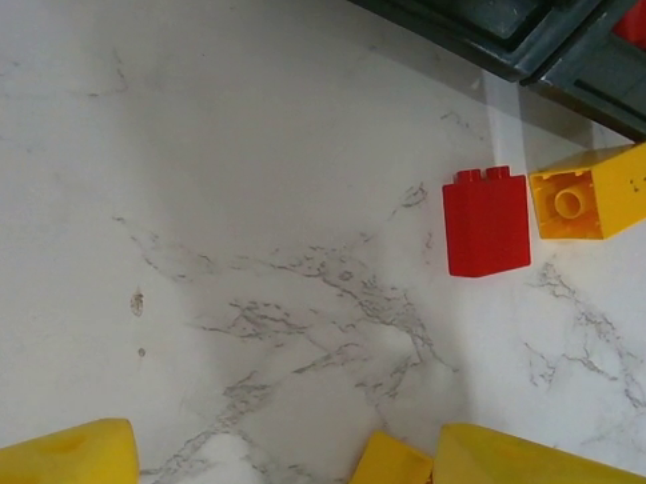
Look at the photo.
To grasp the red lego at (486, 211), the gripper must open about 3.4 centimetres.
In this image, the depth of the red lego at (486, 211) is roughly 20.7 centimetres.
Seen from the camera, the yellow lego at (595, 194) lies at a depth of 21.0 centimetres.
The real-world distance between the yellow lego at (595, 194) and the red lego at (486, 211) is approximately 4.7 centimetres.
